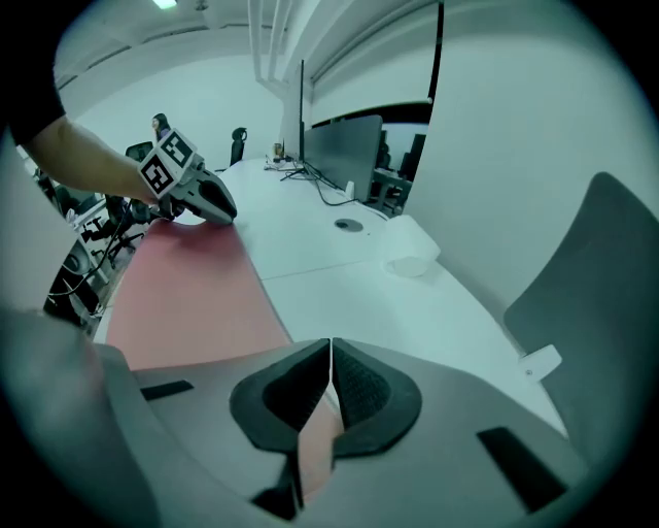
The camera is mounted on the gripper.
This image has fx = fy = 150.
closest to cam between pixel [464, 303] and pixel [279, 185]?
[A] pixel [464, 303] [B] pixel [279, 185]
A
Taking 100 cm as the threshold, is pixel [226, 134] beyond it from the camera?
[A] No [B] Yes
B
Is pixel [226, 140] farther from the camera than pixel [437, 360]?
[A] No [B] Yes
B
